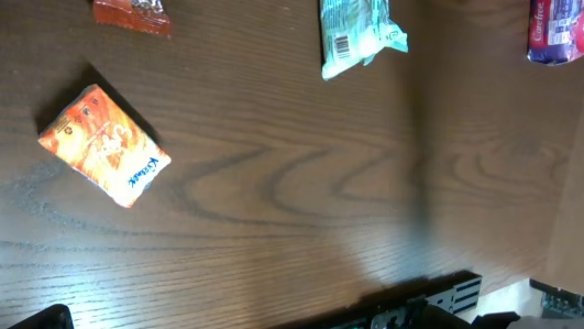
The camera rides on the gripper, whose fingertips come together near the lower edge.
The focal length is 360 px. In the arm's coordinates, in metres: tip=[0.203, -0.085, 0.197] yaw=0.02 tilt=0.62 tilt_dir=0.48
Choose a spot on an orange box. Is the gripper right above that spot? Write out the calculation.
Orange box: pixel (94, 136)
Spot straight below the gripper: (89, 196)
Error right in the picture ~ 0.000 m
Error up in the picture ~ 0.045 m
Picture right, in the arm's axes = (cos(yaw), sin(yaw)) = (cos(0.02), sin(0.02)) = (1.000, 0.020)
Picture up, in the arm's axes = (-sin(yaw), cos(yaw)) = (-0.020, 1.000)
Move = error right * picture right + error up * picture up = 0.000 * (1.000, 0.020) + 0.045 * (-0.020, 1.000) = (-0.001, 0.045) m
Goal = tip + move = (0.203, -0.085) + (-0.001, 0.045) = (0.202, -0.040) m
Distance to move = sqrt((-0.001)**2 + 0.045**2) = 0.045 m
Lined up (within 0.02 m)? 0.045 >= 0.02, so no
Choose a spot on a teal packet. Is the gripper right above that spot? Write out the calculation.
Teal packet: pixel (361, 31)
Spot straight below the gripper: (89, 196)
Error right in the picture ~ 0.252 m
Error up in the picture ~ 0.146 m
Picture right, in the arm's axes = (cos(yaw), sin(yaw)) = (cos(0.02), sin(0.02)) = (1.000, 0.020)
Picture up, in the arm's axes = (-sin(yaw), cos(yaw)) = (-0.020, 1.000)
Move = error right * picture right + error up * picture up = 0.252 * (1.000, 0.020) + 0.146 * (-0.020, 1.000) = (0.249, 0.151) m
Goal = tip + move = (0.203, -0.085) + (0.249, 0.151) = (0.452, 0.066) m
Distance to move = sqrt(0.249**2 + 0.151**2) = 0.291 m
Lined up (within 0.02 m)? 0.291 >= 0.02, so no
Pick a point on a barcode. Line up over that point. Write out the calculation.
Barcode: pixel (341, 40)
Spot straight below the gripper: (89, 196)
Error right in the picture ~ 0.239 m
Error up in the picture ~ 0.138 m
Picture right, in the arm's axes = (cos(yaw), sin(yaw)) = (cos(0.02), sin(0.02)) = (1.000, 0.020)
Picture up, in the arm's axes = (-sin(yaw), cos(yaw)) = (-0.020, 1.000)
Move = error right * picture right + error up * picture up = 0.239 * (1.000, 0.020) + 0.138 * (-0.020, 1.000) = (0.236, 0.143) m
Goal = tip + move = (0.203, -0.085) + (0.236, 0.143) = (0.439, 0.058) m
Distance to move = sqrt(0.236**2 + 0.143**2) = 0.276 m
Already lined up (within 0.02 m)? 0.276 >= 0.02, so no
